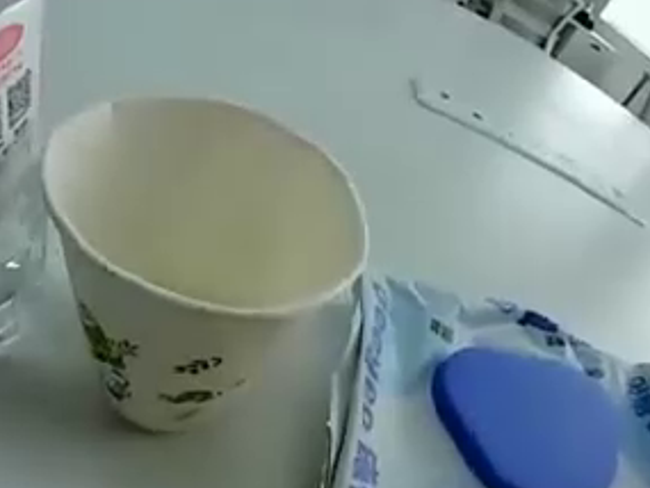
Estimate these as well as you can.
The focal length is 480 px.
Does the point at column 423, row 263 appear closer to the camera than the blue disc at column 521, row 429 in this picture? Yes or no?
No.
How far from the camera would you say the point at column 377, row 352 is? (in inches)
6.7 inches.
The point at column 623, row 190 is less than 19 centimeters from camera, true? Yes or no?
No.
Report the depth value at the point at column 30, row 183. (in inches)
4.3 inches.
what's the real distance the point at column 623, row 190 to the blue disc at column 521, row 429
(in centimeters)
43.4 centimeters.
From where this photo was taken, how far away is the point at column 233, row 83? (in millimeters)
297 millimeters.
